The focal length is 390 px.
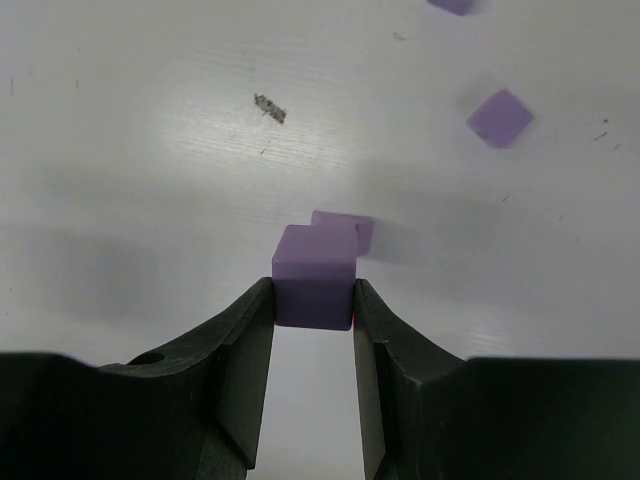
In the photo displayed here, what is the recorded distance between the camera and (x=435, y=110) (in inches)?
12.13

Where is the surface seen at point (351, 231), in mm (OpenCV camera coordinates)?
(9, -2, 153)

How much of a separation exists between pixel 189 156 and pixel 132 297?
152 millimetres

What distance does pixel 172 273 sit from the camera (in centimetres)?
37.0

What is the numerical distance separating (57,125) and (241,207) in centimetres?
18.5

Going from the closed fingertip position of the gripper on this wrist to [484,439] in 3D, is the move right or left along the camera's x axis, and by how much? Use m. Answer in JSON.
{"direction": "right", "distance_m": 0.018}

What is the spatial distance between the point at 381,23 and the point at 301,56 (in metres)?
0.067

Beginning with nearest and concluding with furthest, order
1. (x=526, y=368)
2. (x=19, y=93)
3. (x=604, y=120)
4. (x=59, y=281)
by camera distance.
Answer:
1. (x=526, y=368)
2. (x=604, y=120)
3. (x=19, y=93)
4. (x=59, y=281)

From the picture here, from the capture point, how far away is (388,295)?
0.347m

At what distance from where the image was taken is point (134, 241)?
367mm

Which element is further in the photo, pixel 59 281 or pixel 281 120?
pixel 59 281

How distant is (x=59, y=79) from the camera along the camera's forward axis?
1.123 feet

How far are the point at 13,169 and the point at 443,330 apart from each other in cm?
42.7

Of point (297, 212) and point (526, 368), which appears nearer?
point (526, 368)

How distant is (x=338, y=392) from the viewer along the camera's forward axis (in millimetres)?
375

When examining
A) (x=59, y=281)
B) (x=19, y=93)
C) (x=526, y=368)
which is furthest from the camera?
(x=59, y=281)

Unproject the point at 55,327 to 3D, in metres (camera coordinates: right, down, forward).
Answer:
(-0.282, 0.093, 0.400)

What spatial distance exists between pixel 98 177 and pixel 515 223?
14.53 inches

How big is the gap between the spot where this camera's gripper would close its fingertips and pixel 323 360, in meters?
0.240

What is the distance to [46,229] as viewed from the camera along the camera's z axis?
14.83 inches

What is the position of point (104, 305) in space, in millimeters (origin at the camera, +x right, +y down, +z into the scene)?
(-223, 68, 387)

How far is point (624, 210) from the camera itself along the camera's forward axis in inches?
12.06

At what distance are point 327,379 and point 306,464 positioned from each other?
103 mm

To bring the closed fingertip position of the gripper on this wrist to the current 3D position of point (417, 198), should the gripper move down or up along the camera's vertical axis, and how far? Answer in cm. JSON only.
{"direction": "up", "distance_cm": 5.1}

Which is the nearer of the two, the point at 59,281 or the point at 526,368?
the point at 526,368

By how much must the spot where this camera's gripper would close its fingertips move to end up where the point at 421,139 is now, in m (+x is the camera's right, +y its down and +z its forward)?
(0.080, -0.097, 0.165)

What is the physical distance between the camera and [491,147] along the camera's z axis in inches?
12.14
